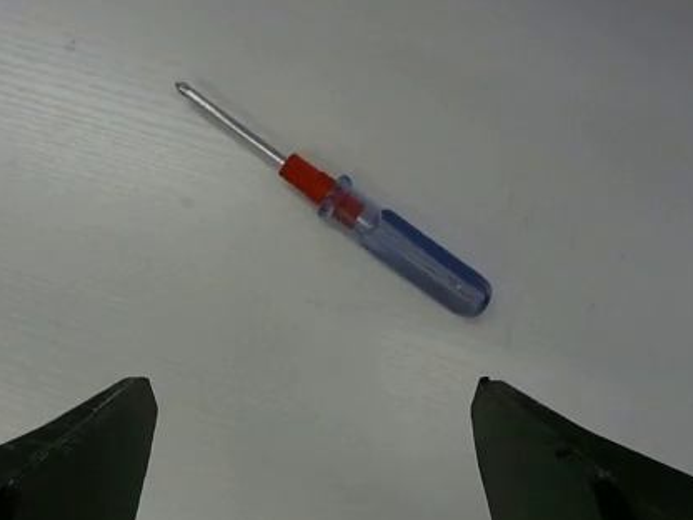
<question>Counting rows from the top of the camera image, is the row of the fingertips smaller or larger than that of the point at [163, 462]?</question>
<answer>smaller</answer>
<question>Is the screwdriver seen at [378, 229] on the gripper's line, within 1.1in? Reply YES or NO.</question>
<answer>NO</answer>
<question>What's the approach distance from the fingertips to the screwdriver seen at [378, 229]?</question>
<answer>116mm</answer>
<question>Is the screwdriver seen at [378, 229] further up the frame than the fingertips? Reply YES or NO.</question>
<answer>YES</answer>
